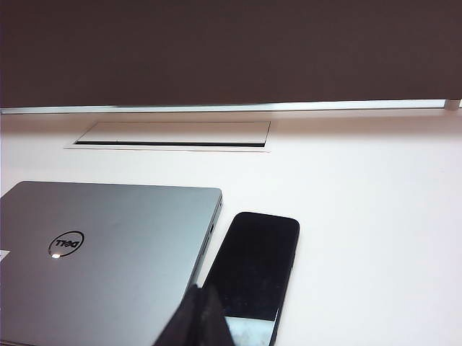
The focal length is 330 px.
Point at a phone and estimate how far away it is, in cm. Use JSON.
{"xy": [249, 273], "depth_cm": 32.6}
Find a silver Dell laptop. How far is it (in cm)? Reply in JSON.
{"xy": [102, 262], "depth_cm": 35.4}
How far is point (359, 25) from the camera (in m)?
0.522
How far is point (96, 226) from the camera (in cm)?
40.3
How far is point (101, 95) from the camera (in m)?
0.707
